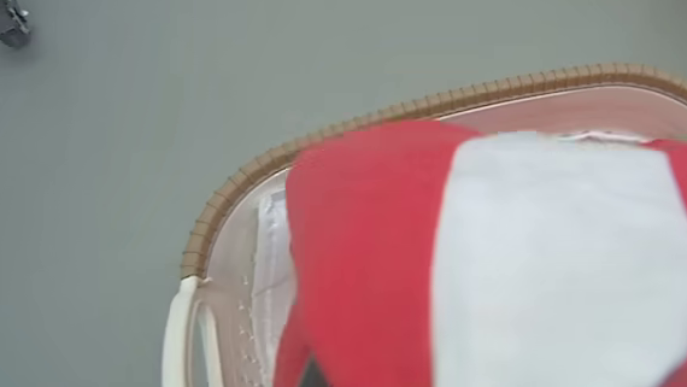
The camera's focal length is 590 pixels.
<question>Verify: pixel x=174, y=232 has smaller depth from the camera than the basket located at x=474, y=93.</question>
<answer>Nope</answer>
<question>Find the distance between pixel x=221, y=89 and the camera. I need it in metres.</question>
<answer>Close to 0.508 metres.</answer>
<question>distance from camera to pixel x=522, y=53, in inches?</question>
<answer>Maybe 19.7 inches.</answer>
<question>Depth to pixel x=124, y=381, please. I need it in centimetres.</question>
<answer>It's roughly 41.4 centimetres from the lens.</answer>
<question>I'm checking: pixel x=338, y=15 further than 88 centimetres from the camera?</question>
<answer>Nope</answer>
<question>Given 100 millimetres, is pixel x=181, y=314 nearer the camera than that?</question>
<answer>Nope</answer>
